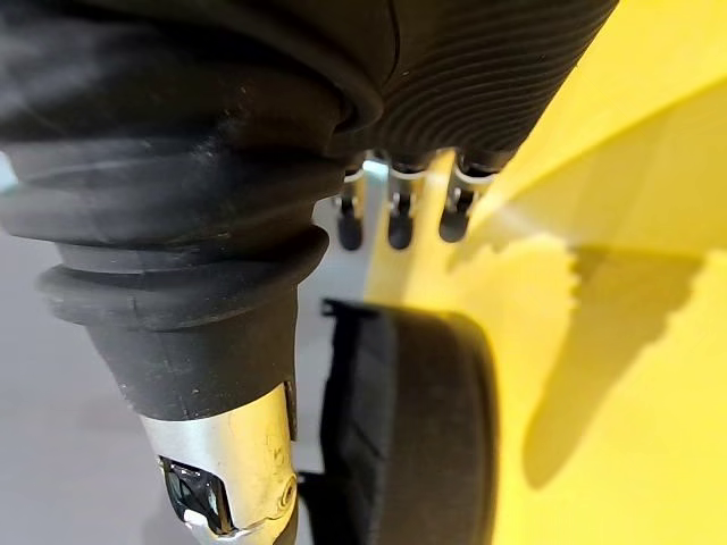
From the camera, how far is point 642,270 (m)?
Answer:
0.165
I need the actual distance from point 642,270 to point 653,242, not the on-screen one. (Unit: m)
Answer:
0.014
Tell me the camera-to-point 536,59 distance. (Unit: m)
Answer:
0.063
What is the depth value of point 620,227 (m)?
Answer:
0.177
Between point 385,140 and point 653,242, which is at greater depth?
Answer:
point 653,242
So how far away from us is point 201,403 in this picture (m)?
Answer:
0.072
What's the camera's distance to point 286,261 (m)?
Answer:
0.063
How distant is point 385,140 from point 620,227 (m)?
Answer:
0.158
